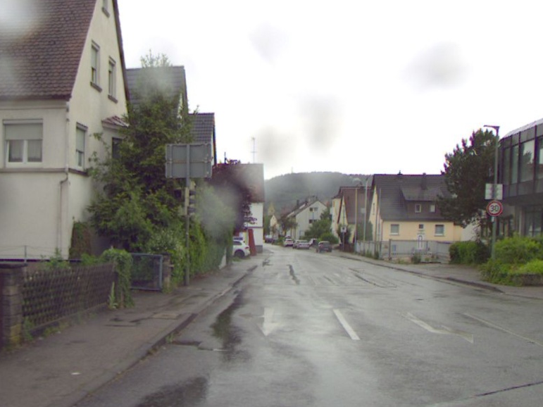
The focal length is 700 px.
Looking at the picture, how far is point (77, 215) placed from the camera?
20.7m

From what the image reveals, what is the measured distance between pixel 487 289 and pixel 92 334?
17.5 m

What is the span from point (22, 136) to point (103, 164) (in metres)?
3.98

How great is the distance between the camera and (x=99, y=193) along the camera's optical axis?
23281 mm

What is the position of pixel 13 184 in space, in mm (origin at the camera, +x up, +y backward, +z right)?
(576, -19993, -7695)

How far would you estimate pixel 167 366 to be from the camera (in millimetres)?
8270

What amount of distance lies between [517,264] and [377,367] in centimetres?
2015

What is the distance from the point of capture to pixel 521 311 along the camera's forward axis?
16.7m

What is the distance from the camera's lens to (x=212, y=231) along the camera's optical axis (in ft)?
95.0

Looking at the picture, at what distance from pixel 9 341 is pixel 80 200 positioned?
13.0 metres

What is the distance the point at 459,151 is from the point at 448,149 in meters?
0.91

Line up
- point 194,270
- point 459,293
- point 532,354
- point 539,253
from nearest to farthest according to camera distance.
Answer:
point 532,354, point 459,293, point 194,270, point 539,253

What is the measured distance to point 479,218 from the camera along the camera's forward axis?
49292 mm

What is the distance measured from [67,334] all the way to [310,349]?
11.5 feet

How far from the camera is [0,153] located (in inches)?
789

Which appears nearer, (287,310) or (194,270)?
(287,310)

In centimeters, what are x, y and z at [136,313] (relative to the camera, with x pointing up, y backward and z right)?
(-198, -1276, -251)

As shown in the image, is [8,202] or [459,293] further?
[459,293]

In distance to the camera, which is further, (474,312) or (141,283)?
(141,283)

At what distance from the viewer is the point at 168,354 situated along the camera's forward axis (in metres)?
9.05

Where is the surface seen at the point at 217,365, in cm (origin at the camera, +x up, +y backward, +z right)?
(-191, -851, -66)

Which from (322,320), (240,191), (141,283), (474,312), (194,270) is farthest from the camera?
(240,191)

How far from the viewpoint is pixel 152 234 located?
2096 cm
